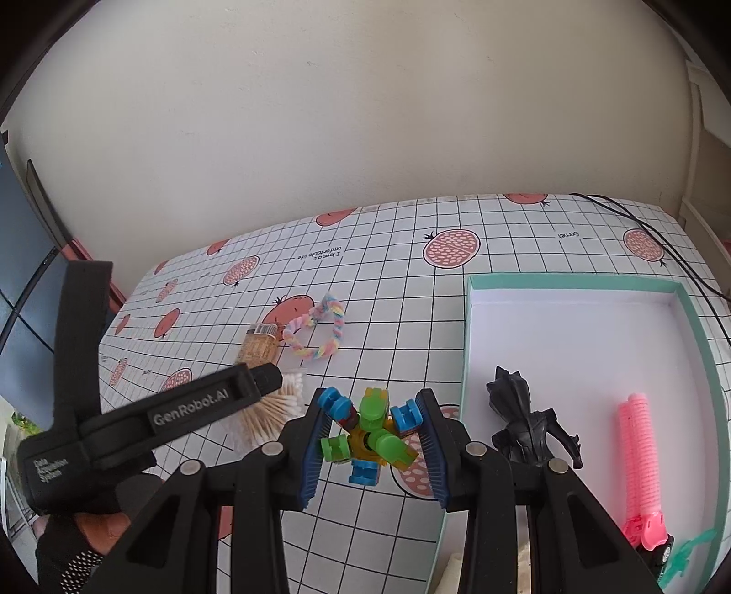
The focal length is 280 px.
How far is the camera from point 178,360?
332 mm

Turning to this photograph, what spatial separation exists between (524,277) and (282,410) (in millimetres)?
222

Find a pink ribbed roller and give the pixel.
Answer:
[638, 457]

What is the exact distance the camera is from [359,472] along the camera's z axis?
0.097 m

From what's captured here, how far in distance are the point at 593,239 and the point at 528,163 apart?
0.572 feet

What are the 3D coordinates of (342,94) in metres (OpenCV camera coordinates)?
(-0.042, -0.345, 0.321)

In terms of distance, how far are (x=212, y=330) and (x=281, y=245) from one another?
17.5 cm

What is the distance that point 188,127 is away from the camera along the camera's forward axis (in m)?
0.385

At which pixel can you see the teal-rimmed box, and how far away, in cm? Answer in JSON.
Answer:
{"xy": [571, 286], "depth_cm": 19.6}

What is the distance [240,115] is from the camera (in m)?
0.364

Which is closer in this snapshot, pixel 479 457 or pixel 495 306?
pixel 479 457

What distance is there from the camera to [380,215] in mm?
386

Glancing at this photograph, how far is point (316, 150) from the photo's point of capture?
16.06 inches

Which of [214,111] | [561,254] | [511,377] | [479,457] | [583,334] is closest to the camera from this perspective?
[479,457]

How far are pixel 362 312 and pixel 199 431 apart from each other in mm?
218

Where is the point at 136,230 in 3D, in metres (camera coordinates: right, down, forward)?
(-0.788, -0.309, 0.665)

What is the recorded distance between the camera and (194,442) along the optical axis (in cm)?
23.6

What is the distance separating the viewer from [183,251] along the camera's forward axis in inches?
27.00

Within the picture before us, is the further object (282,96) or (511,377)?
(282,96)

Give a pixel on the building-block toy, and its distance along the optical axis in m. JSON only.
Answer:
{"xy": [370, 434], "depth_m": 0.097}
